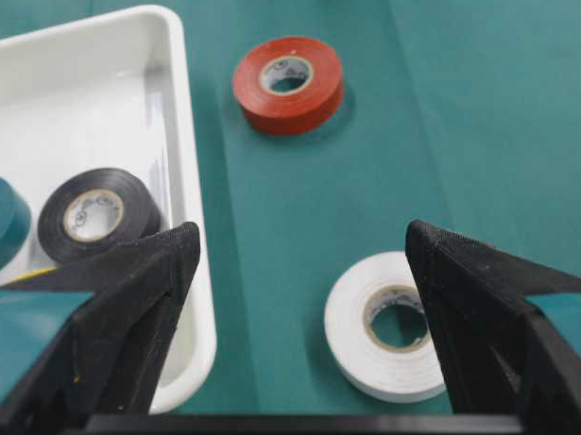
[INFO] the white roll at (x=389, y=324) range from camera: 32.5cm
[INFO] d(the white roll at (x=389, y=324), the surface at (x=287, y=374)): 6.1cm
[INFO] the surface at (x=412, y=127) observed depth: 39.2cm
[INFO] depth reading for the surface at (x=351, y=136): 39.5cm
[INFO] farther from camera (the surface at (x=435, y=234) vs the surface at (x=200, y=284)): the surface at (x=200, y=284)
